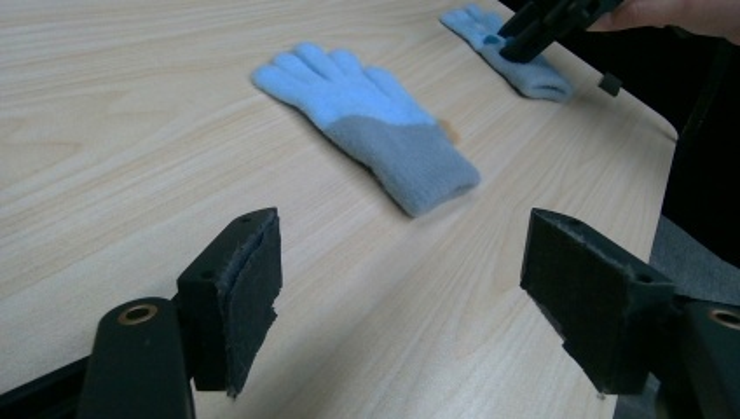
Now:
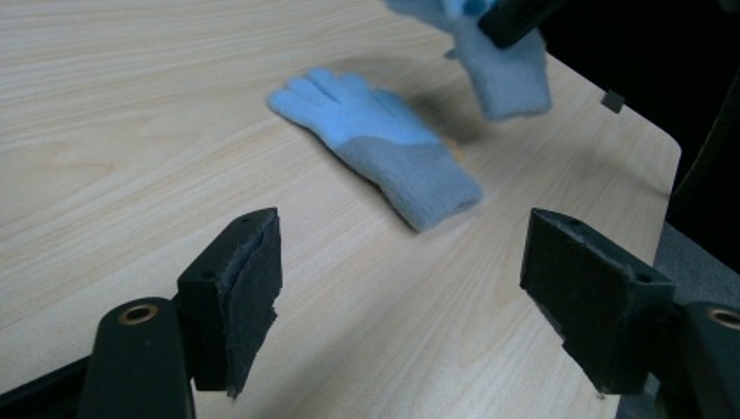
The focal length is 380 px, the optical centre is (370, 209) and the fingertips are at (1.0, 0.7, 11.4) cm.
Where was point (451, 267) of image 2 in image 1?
[447, 254]
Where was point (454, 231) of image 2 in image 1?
[450, 216]
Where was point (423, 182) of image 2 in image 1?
[418, 165]
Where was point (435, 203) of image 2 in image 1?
[431, 187]
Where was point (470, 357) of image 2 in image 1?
[467, 348]
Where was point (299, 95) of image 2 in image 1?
[286, 71]
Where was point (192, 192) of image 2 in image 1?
[169, 174]
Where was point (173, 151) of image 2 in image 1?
[148, 129]
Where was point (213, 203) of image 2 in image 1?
[192, 186]
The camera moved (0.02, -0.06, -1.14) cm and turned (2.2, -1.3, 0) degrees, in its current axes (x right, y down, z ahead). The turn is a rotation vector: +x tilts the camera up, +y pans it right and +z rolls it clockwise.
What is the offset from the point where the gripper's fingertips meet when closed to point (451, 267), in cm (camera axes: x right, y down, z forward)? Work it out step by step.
Match in image 1: (447, 254)
Lens distortion: small
With the camera's turn undone = (447, 254) rotated by (-2.2, 1.3, 0) degrees = (456, 269)
Disparity in x = 456 - 451 = 5 px, too small to triangulate
Depth by eye ≈ 19.4 cm
Right of the camera = (x - centre x) × depth / focal length = (451 - 370) × 19.4 / 380 = 4.1 cm
Down from the camera = (y - centre y) × depth / focal length = (267 - 209) × 19.4 / 380 = 3.0 cm
Offset = (right, down, depth) - fingertips = (4.1, 3.0, 19.4) - (1.0, 0.7, 11.4) = (3.1, 2.3, 8.0) cm
Between the fingers? no
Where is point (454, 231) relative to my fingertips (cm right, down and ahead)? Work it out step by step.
Match in image 1: (450, 216)
Lens distortion: small
With the camera's turn undone = (450, 216) rotated by (-2.2, 1.3, 0) degrees = (459, 231)
Disparity in x = 459 - 454 = 5 px, too small to triangulate
Depth by eye ≈ 21.1 cm
Right of the camera = (x - centre x) × depth / focal length = (454 - 370) × 21.1 / 380 = 4.7 cm
Down from the camera = (y - centre y) × depth / focal length = (231 - 209) × 21.1 / 380 = 1.2 cm
Offset = (right, down, depth) - fingertips = (4.7, 1.2, 21.1) - (1.0, 0.7, 11.4) = (3.7, 0.5, 9.7) cm
Between the fingers? no
